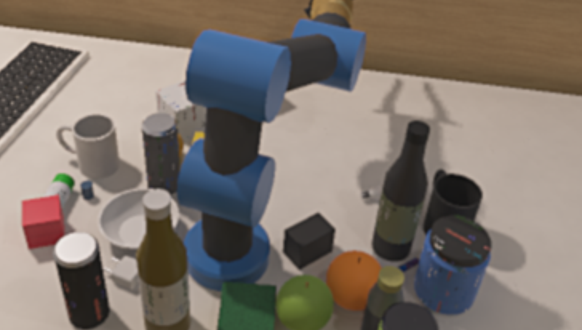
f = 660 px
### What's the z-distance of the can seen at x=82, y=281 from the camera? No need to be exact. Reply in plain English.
Along the camera's viewing axis, the can seen at x=82, y=281 is 804 millimeters out.

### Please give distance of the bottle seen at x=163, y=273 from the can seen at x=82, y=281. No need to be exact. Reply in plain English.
Taking depth into account, the bottle seen at x=163, y=273 and the can seen at x=82, y=281 are 108 millimeters apart.

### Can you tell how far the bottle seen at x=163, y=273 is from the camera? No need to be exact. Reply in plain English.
The camera sees the bottle seen at x=163, y=273 at a depth of 774 millimeters.

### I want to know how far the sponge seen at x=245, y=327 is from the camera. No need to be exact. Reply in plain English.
The z-distance from the camera to the sponge seen at x=245, y=327 is 858 millimeters.

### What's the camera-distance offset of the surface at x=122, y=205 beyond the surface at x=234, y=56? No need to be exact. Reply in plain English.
The difference in camera distance, the surface at x=122, y=205 minus the surface at x=234, y=56, is 256 millimeters.

